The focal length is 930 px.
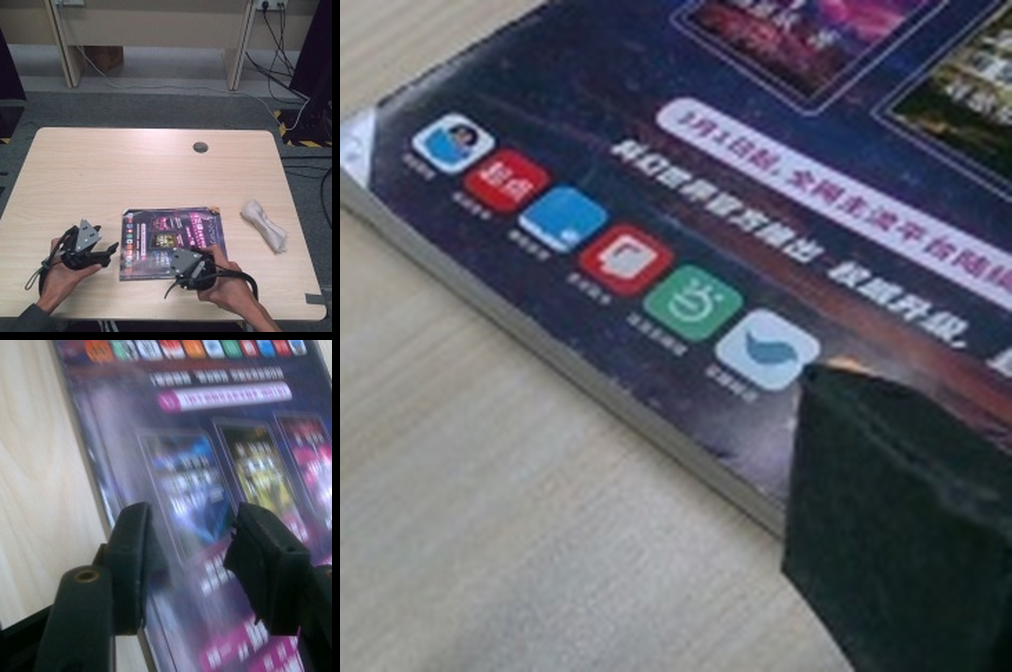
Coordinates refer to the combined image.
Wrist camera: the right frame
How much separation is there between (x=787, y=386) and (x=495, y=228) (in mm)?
59

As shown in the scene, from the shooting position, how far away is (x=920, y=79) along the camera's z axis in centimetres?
19.4

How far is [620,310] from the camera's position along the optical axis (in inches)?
6.23

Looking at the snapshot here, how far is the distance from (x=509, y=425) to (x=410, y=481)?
1.9 centimetres

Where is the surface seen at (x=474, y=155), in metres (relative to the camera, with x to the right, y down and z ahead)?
(-0.039, -0.035, 0.179)

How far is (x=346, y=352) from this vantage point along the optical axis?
0.159m

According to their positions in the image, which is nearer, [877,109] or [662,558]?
[662,558]

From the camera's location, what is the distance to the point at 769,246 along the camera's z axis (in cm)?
16.7

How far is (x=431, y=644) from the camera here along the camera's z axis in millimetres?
129

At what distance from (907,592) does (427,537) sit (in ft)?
0.265

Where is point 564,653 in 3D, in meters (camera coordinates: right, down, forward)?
(-0.016, 0.045, 0.130)

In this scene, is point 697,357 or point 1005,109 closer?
point 697,357

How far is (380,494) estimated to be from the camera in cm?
14.3

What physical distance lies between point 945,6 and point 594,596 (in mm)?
143

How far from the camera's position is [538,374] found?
0.518 ft

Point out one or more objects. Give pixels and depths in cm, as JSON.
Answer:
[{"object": "cover", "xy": [950, 130], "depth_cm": 18.5}]

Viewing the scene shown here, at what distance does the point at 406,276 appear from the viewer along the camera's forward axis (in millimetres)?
170

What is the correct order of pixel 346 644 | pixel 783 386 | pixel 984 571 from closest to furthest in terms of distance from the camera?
pixel 984 571
pixel 346 644
pixel 783 386
